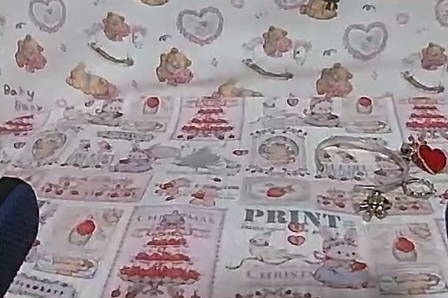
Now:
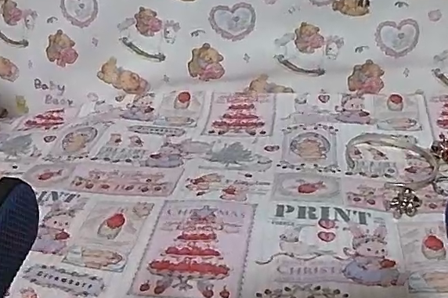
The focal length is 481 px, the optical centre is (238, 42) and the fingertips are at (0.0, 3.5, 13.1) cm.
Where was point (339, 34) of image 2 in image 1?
[307, 38]
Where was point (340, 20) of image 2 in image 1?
[308, 24]
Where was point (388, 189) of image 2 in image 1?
[357, 192]
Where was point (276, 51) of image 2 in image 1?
[243, 55]
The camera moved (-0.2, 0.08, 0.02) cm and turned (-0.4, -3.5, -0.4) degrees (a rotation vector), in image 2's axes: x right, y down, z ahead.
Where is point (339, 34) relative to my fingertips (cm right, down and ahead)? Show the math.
Same point in image 1: (307, 38)
Lens distortion: small
Without the rotation = (307, 38) rotated by (0.4, 3.5, 0.4) degrees = (337, 35)
Disparity in x = 337 - 339 = -2 px, too small to triangulate
Estimated depth ~ 38.0 cm
Right of the camera = (x - centre x) * depth / focal length = (339 - 238) * 38.0 / 481 = 8.0 cm
Down from the camera = (y - centre y) * depth / focal length = (34 - 42) * 38.0 / 481 = -0.6 cm
Offset = (right, down, depth) - fingertips = (8.0, -0.6, 38.0) - (0.0, 3.5, 13.1) = (8.0, -4.1, 24.9) cm
Between the fingers? no
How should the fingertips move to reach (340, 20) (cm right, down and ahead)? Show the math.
Same point in image 1: (308, 24)
Lens distortion: small
Without the rotation = (308, 24) rotated by (0.4, 3.5, 0.4) degrees = (338, 21)
Disparity in x = 338 - 340 = -2 px, too small to triangulate
Estimated depth ~ 37.6 cm
Right of the camera = (x - centre x) * depth / focal length = (340 - 238) * 37.6 / 481 = 8.0 cm
Down from the camera = (y - centre y) * depth / focal length = (20 - 42) * 37.6 / 481 = -1.7 cm
Offset = (right, down, depth) - fingertips = (8.0, -1.7, 37.6) - (0.0, 3.5, 13.1) = (8.0, -5.2, 24.5) cm
Between the fingers? no
